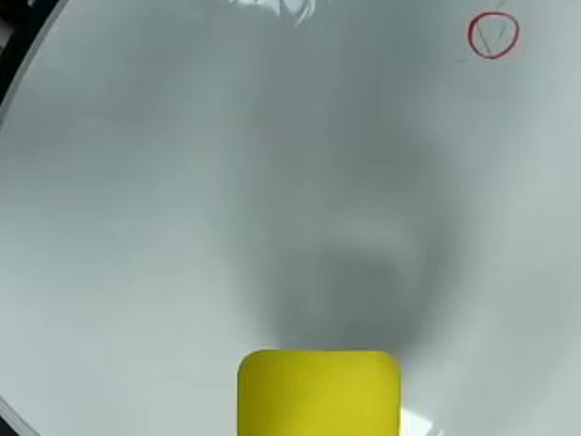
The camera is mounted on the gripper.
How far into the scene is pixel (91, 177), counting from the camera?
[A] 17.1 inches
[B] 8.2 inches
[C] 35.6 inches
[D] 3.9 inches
B

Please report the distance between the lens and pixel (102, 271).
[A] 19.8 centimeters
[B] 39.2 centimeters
A

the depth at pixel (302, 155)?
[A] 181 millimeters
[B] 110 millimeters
A

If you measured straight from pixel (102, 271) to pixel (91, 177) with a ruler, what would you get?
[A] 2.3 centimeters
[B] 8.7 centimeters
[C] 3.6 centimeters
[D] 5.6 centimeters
D

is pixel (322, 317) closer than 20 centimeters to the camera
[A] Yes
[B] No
A

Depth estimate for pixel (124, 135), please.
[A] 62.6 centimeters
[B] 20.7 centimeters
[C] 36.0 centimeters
B

